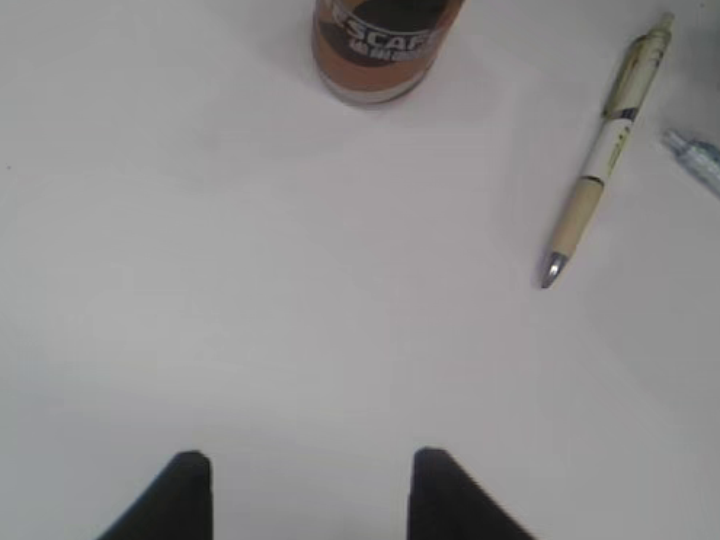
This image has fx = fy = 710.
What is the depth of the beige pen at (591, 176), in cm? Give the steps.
Real size ≈ 14.1 cm
Edges: (544, 286), (659, 22)
Apparent size = √((659 − 544)² + (286 − 22)²) = 288 px
Depth = focal length × real size ÷ apparent size = 710 × 14.1 ÷ 288 = 34.8 cm
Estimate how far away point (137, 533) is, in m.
0.09
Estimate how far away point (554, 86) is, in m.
0.35
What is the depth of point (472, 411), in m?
0.32
